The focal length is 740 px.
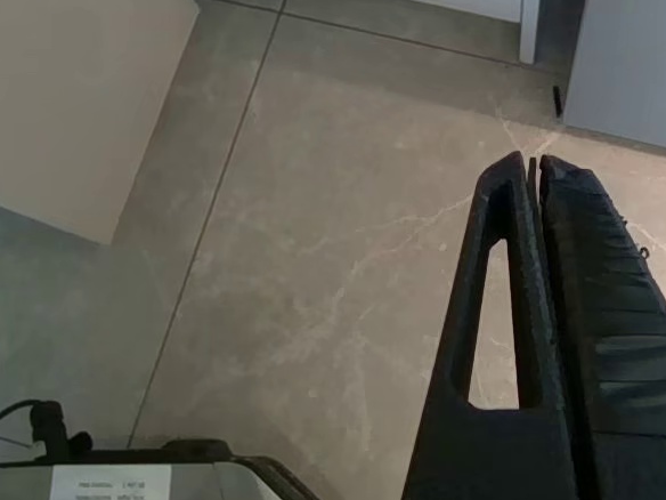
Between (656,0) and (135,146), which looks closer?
(656,0)

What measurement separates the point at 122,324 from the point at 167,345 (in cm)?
6.2

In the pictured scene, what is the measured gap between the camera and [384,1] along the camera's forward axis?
0.942 m

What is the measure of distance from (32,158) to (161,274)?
0.248 meters

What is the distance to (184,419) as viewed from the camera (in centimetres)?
92.3

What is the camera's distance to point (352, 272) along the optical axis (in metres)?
0.901

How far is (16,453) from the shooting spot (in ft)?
3.159

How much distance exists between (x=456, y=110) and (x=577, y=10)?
0.270m

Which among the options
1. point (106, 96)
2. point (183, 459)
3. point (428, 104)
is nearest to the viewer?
point (183, 459)

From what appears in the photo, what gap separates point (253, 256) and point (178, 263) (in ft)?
0.307

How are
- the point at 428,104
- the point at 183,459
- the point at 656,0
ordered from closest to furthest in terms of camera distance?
1. the point at 656,0
2. the point at 183,459
3. the point at 428,104

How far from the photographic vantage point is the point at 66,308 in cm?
97.5

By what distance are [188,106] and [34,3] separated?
11.88 inches

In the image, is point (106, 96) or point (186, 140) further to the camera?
point (186, 140)

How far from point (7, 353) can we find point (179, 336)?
0.697ft

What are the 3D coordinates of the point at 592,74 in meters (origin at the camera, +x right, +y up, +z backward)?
(0.264, 0.179, -0.706)

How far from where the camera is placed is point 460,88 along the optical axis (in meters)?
0.903

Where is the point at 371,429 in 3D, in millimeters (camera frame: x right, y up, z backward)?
(48, -208, -869)

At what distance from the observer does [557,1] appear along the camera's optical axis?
0.779 meters

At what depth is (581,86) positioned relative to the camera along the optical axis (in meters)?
0.735

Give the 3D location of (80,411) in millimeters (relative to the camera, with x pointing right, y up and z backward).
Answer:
(-291, -190, -952)

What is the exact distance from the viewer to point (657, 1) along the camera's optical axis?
0.551 metres

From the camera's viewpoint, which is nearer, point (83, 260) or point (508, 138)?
point (508, 138)
